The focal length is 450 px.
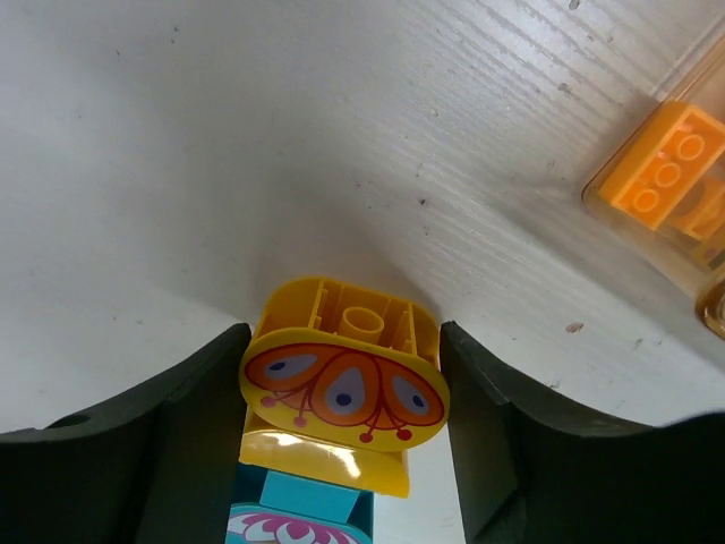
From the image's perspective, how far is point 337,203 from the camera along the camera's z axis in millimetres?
136

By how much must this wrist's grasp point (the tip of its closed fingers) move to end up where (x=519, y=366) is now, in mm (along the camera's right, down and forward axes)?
(62, 14, 14)

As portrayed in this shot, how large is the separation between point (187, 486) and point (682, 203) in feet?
0.477

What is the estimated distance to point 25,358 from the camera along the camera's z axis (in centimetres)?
16.6

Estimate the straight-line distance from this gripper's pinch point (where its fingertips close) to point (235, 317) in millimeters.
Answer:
41

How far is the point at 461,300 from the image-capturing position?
0.150 m

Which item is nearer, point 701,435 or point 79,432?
point 701,435

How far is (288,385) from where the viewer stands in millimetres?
121

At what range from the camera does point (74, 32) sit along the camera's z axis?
0.379ft

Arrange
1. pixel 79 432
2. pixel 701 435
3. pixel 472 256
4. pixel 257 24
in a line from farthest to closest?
1. pixel 472 256
2. pixel 257 24
3. pixel 79 432
4. pixel 701 435

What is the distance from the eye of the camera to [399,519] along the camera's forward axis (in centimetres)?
20.4

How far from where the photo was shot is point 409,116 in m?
0.123

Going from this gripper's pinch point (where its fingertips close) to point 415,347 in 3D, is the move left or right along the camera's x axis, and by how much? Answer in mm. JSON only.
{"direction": "right", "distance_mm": 19}

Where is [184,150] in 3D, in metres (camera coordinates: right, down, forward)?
(-0.052, -0.036, 0.129)

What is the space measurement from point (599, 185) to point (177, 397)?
122mm

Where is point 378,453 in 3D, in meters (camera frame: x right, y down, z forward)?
(0.004, 0.054, 0.136)

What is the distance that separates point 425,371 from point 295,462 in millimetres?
52

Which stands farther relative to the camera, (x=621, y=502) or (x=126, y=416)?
(x=126, y=416)

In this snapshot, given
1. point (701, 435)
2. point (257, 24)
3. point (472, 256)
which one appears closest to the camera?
point (701, 435)

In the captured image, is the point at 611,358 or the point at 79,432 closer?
the point at 79,432

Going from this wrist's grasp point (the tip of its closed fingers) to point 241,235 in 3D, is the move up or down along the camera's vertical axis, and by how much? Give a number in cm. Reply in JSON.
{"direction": "up", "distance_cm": 3.2}

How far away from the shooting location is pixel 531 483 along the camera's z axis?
6.7cm

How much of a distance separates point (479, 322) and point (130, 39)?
0.437ft

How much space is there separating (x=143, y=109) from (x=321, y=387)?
0.300 feet

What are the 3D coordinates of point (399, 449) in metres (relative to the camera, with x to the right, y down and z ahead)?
(0.010, 0.050, 0.129)

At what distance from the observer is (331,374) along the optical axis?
120 millimetres

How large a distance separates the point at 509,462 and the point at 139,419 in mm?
63
